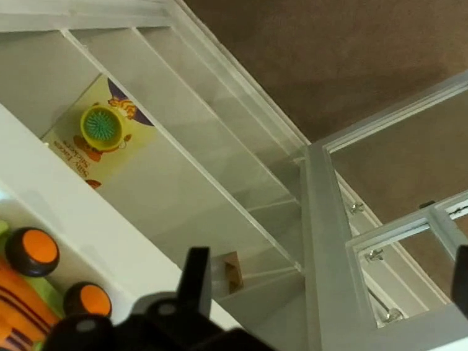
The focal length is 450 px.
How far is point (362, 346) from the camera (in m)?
0.442
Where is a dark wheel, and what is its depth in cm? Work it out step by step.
Location: (30, 246)
Edges: (32, 227), (32, 276)
Size in the image = 276 − 227 = 49 px
Physical size ≈ 2.6 cm
Depth = focal length × physical size / size in the image = 450 × 2.6 / 49 = 23.9 cm
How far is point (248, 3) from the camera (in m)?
1.183
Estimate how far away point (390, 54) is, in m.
1.207
